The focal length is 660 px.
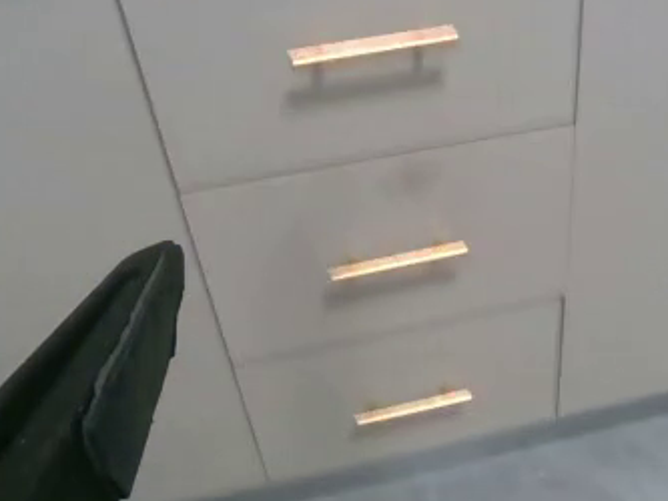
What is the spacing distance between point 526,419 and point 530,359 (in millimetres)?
104

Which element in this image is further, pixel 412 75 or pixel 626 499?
pixel 626 499

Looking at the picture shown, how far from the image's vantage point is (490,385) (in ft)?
2.625

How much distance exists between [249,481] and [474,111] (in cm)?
53.3

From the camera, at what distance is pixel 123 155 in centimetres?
60.0

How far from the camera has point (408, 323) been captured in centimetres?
73.4

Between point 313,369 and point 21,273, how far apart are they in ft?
1.027

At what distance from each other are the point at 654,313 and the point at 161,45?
24.94 inches

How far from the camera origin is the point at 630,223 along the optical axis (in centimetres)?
71.1

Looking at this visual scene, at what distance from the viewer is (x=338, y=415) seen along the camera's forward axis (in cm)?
79.2

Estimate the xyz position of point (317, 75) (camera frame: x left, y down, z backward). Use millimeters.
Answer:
(13, -153, -585)

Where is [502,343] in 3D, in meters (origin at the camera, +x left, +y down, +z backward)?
(-0.201, 0.112, -0.768)

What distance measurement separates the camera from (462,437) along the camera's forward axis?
844 mm

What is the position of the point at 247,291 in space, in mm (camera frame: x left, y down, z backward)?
(88, 43, -688)

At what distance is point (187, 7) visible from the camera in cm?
54.4

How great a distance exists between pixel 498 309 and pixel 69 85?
48.7 centimetres

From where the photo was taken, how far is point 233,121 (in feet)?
1.957

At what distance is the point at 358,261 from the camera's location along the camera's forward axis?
686 mm

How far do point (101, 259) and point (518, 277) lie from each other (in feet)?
1.430
